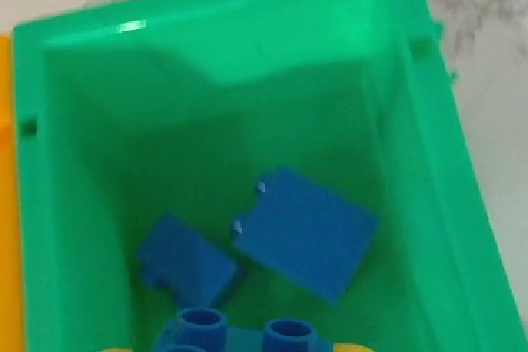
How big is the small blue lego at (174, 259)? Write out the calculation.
Real size ≈ 3.2 cm
Opposite edges: (146, 239), (221, 294)
Size in pixels = √((221 - 146)² + (294 - 239)²) = 93 px
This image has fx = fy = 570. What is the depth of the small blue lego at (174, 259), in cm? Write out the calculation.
Depth = focal length × real size / size in pixels = 570 × 3.2 / 93 = 19.6 cm
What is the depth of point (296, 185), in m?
0.189
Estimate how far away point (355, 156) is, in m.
0.219
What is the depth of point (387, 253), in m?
0.207
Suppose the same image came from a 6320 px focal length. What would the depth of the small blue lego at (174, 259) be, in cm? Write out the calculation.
Depth = focal length × real size / size in pixels = 6320 × 3.2 / 93 = 217.5 cm
